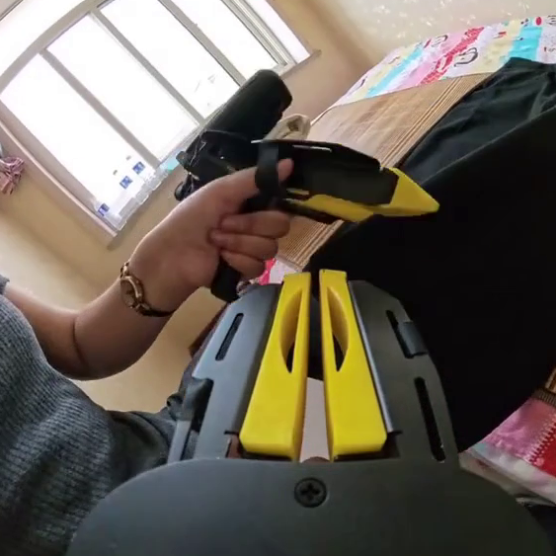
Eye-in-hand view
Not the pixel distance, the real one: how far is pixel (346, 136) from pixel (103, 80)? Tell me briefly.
Roughly 1.6 m in a straight line.
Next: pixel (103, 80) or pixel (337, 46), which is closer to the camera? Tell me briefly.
Pixel (103, 80) is closer to the camera.
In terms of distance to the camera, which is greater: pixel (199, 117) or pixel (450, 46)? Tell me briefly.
It's pixel (199, 117).
